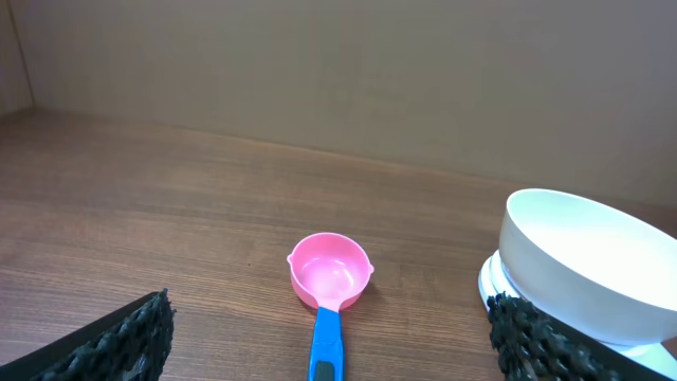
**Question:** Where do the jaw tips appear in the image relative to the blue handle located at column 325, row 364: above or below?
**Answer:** Above

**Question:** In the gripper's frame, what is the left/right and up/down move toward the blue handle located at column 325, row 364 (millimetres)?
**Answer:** 10 left and 148 down

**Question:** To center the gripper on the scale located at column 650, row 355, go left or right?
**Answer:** right

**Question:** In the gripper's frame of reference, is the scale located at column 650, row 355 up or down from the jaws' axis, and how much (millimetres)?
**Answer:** 186 down

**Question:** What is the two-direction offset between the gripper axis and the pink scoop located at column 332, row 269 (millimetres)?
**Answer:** 6 left and 149 down

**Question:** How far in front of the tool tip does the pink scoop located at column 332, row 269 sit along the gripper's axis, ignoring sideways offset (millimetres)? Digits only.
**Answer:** 204

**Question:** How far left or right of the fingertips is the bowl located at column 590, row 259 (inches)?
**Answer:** 10.6 right

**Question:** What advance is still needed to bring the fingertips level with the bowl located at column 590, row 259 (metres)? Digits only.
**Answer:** 0.224

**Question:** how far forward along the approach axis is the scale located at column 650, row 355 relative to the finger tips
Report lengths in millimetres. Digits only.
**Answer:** 134

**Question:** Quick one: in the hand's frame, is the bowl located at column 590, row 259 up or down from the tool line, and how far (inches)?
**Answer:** 6.0 down

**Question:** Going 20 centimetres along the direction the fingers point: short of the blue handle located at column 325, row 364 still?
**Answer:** Nope

